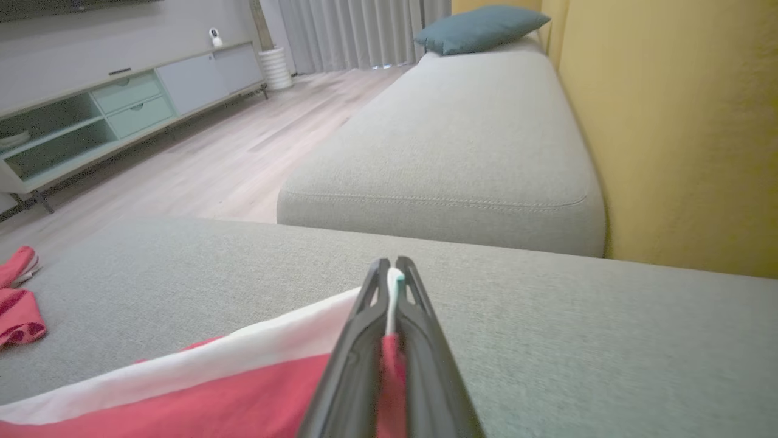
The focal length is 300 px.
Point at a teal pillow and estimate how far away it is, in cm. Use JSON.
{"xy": [479, 27], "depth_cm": 124.7}
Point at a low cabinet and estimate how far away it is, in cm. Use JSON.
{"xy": [121, 104], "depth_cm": 175.0}
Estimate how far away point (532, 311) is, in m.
0.225
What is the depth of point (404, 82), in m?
0.962
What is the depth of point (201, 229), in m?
0.413
